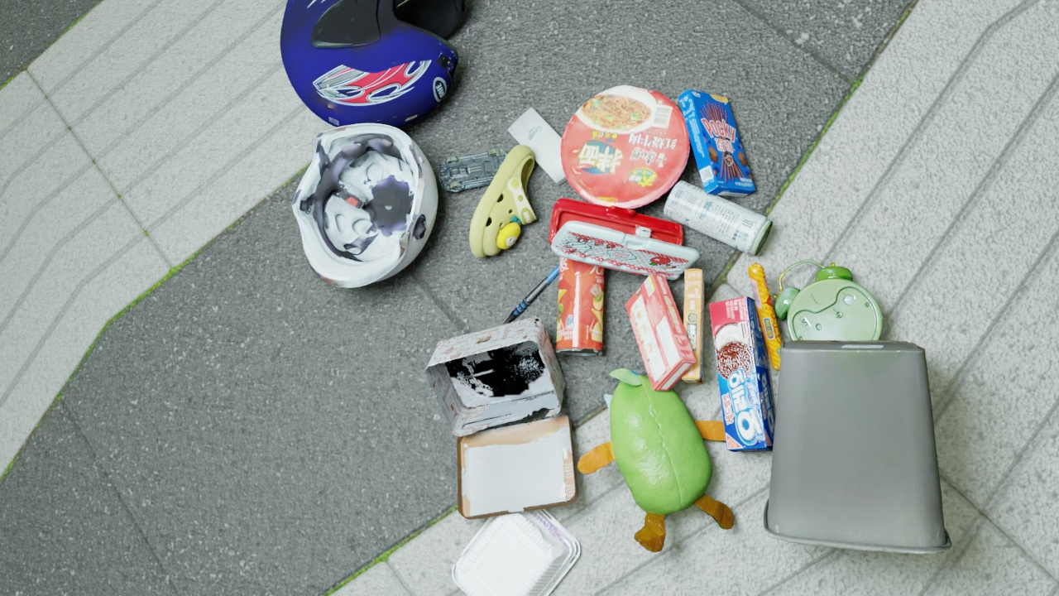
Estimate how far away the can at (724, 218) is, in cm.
109.0
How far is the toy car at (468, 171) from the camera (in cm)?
123.9
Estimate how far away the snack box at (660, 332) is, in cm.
105.6
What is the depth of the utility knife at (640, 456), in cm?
108.6
